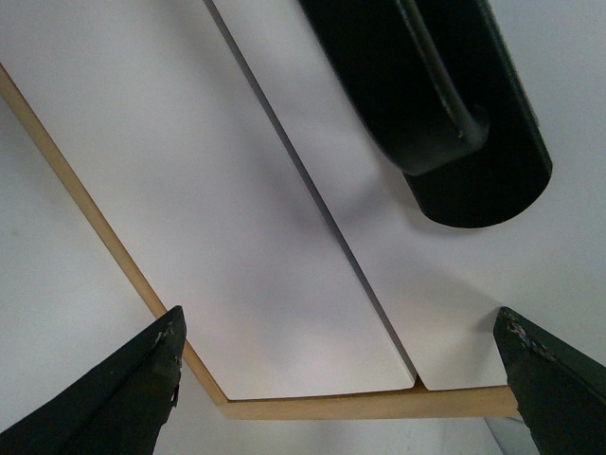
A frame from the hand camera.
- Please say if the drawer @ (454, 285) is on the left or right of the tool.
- right
